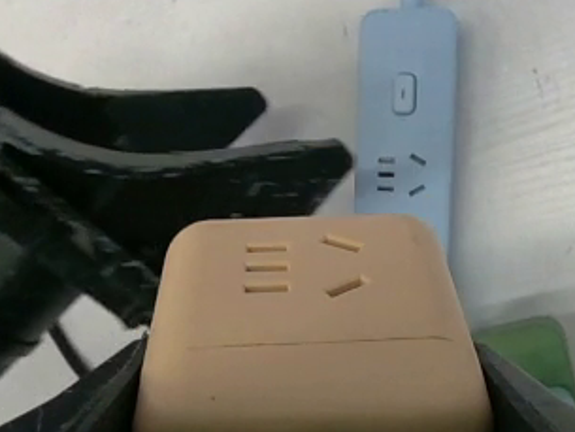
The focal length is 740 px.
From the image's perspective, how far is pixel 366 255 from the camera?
0.14m

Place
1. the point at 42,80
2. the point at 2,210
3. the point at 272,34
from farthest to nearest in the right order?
the point at 272,34 > the point at 42,80 > the point at 2,210

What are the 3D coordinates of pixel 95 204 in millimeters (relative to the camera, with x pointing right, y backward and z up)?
(-58, -227, 3)

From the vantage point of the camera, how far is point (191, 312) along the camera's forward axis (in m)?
0.13

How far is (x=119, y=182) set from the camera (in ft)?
0.74

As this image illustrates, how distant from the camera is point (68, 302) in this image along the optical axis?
0.27 meters

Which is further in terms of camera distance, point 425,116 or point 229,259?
point 425,116

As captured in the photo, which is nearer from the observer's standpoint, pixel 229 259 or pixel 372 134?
pixel 229 259

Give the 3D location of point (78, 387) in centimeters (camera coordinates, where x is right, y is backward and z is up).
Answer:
(-3.3, -11.7, -2.7)

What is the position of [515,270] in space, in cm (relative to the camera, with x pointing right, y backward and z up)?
(10.7, -34.1, -2.6)

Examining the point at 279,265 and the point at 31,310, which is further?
the point at 31,310

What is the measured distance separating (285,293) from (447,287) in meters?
0.03

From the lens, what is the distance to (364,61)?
34.0cm

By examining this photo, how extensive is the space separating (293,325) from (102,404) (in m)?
0.03

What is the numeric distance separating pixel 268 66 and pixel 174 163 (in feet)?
0.58

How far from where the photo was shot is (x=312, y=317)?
0.409 ft

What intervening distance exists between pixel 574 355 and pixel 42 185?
240 mm

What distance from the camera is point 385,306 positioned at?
12.6 cm

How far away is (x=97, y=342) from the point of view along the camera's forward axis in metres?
0.46

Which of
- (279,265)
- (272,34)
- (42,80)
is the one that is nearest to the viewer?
(279,265)

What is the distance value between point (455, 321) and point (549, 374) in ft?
0.67

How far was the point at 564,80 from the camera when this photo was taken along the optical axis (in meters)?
0.33

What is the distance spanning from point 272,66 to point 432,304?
0.943ft
